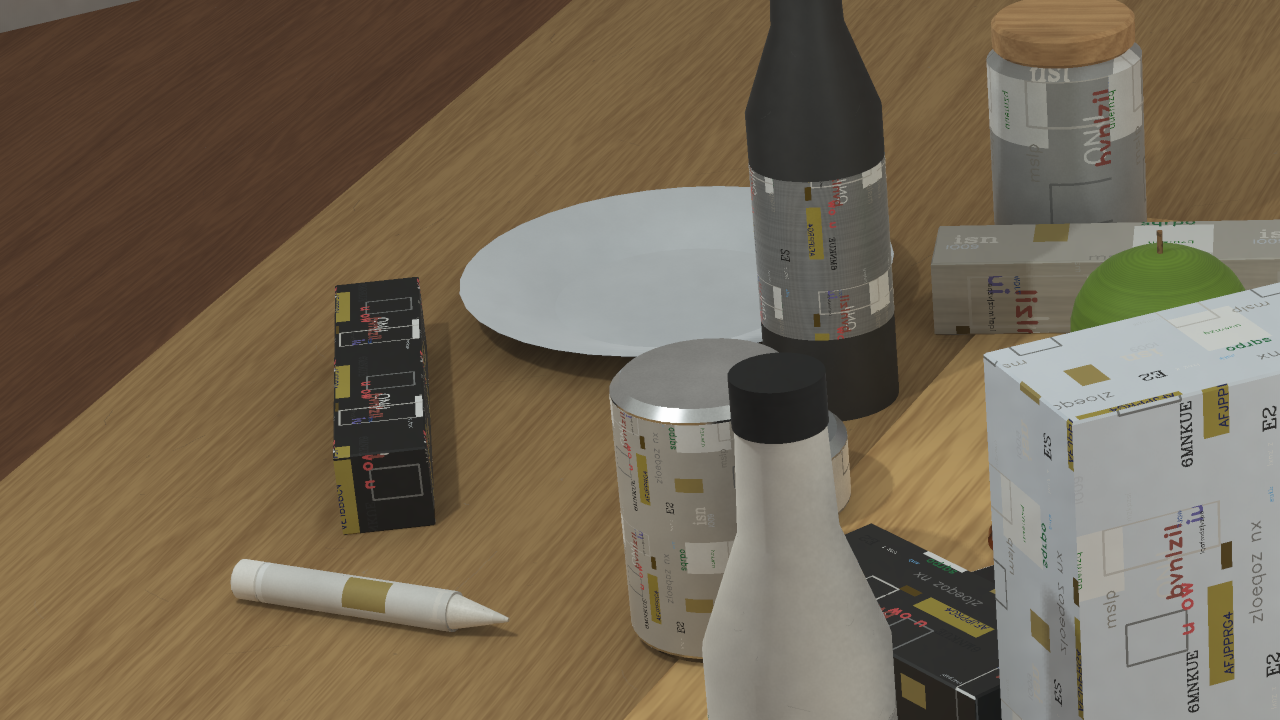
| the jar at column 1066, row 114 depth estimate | 1.69m. |
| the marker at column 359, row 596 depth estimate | 1.47m. |
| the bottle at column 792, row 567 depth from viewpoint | 1.11m. |
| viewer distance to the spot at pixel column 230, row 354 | 1.74m. |
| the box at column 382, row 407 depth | 1.58m. |
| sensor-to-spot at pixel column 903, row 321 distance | 1.71m. |
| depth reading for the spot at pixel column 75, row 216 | 3.74m. |
